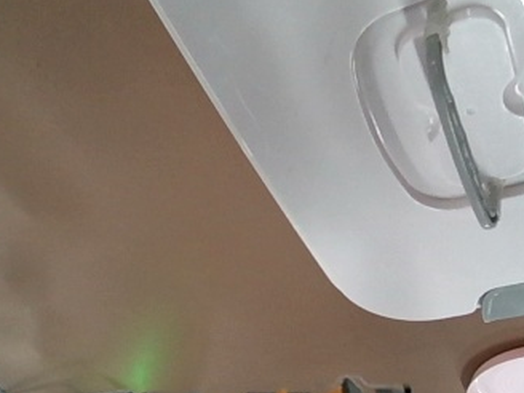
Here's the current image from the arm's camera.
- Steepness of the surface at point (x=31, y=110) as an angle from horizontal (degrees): 0 deg
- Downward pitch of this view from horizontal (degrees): 45 deg
